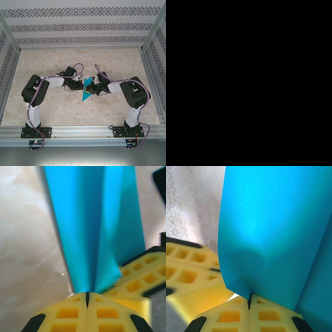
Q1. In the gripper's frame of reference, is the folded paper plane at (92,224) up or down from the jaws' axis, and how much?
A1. 0.044 m up.

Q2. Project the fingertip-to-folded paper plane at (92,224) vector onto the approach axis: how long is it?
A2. 0.031 m.

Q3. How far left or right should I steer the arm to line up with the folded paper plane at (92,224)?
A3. 0.003 m to the right.

